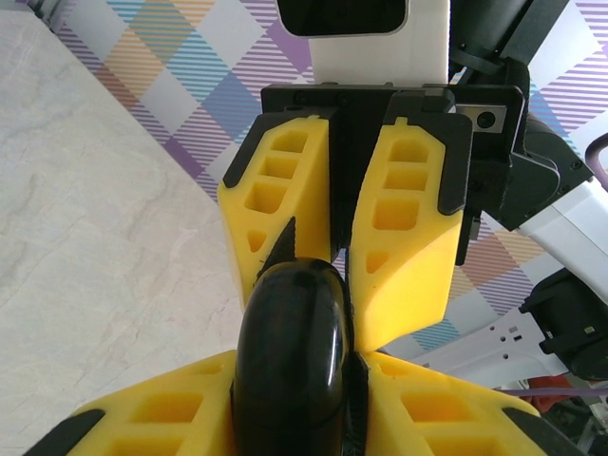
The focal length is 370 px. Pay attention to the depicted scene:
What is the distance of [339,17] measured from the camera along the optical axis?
0.382 ft

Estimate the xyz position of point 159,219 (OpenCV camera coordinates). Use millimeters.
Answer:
(-206, -14, 550)

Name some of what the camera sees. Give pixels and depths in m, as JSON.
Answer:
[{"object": "black case", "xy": [290, 351], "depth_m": 0.063}]

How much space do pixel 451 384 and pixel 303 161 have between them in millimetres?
68

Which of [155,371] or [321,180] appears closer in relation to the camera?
[321,180]

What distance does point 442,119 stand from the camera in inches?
4.32

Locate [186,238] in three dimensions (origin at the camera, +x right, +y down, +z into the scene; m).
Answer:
(-0.172, 0.015, 0.572)

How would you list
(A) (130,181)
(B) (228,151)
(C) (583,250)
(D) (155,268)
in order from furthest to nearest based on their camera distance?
(B) (228,151), (A) (130,181), (D) (155,268), (C) (583,250)

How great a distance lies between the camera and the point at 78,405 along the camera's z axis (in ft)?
1.115

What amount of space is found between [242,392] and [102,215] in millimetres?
482

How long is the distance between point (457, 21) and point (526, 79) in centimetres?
4.7

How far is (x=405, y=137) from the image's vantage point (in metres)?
0.107

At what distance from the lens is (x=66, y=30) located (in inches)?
26.43

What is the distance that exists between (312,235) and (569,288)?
37.2cm

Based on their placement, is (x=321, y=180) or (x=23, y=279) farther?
(x=23, y=279)

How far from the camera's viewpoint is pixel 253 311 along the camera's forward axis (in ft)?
0.232

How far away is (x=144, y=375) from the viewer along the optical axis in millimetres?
403

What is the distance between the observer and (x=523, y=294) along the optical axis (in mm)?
728
